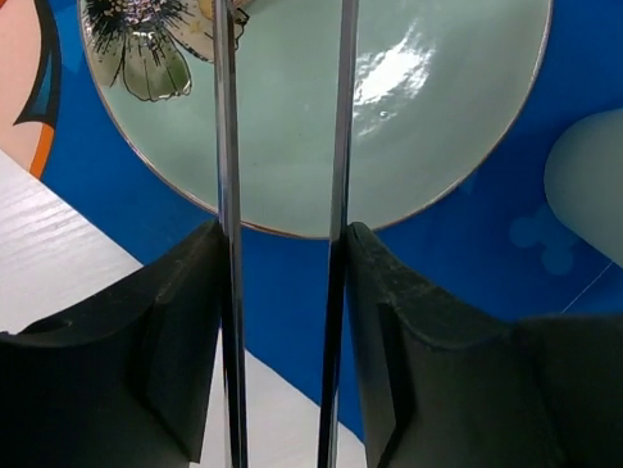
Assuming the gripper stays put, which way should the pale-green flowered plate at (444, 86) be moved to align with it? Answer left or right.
Left.
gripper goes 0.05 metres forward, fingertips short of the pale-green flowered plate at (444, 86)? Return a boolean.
True
